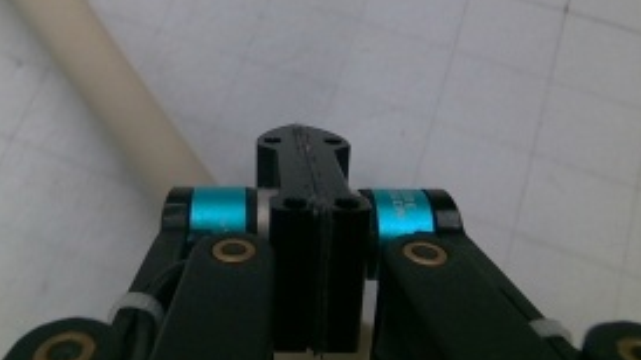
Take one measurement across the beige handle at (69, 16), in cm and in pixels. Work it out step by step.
Real size ≈ 1.5 cm
Edges: (40, 39), (87, 4)
Size in pixels = √((87 - 40)² + (39 - 4)²) = 59 px
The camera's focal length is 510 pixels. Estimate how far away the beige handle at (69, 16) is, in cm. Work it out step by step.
Distance from the camera = focal length · real size / size in pixels = 510 · 1.5 / 59 = 13.0 cm
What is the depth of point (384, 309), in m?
0.070
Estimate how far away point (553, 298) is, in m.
0.110
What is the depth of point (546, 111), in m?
0.121
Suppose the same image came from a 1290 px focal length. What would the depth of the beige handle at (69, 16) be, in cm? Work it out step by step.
Distance from the camera = focal length · real size / size in pixels = 1290 · 1.5 / 59 = 32.8 cm
